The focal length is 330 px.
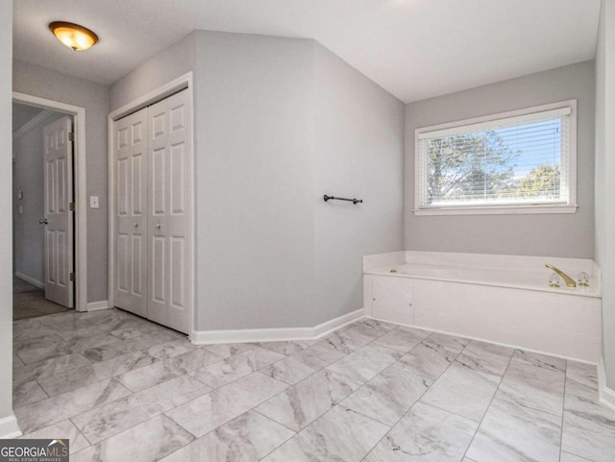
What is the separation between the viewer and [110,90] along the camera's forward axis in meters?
3.36

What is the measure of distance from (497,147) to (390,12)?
1.80 m

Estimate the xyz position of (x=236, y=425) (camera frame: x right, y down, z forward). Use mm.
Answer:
(-310, 851, 1444)

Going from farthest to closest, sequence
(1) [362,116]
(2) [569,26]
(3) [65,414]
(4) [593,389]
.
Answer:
(1) [362,116] > (2) [569,26] > (4) [593,389] > (3) [65,414]

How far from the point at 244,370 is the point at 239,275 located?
0.72 metres

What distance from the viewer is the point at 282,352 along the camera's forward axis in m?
2.27

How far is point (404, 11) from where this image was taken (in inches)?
86.4

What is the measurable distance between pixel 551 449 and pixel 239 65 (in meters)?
2.81

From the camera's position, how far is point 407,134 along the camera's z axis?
12.5 ft

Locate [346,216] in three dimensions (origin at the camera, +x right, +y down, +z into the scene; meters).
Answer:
(0.34, -0.13, 2.90)

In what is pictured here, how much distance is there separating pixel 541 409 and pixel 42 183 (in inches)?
211

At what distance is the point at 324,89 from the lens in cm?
264

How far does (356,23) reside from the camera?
7.64 ft

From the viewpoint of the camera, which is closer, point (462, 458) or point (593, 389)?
point (462, 458)

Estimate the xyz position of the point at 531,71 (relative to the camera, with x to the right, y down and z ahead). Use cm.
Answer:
(205, -145, 301)

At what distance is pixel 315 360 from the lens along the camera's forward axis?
2.15m

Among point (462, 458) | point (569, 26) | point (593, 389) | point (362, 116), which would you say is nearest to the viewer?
point (462, 458)

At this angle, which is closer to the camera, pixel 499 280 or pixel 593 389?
pixel 593 389

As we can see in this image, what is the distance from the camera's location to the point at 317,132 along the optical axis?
2.57m

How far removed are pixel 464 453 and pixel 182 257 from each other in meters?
2.19

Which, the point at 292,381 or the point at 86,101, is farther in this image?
the point at 86,101

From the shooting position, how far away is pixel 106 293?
3371 mm

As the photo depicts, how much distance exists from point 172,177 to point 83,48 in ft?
3.75
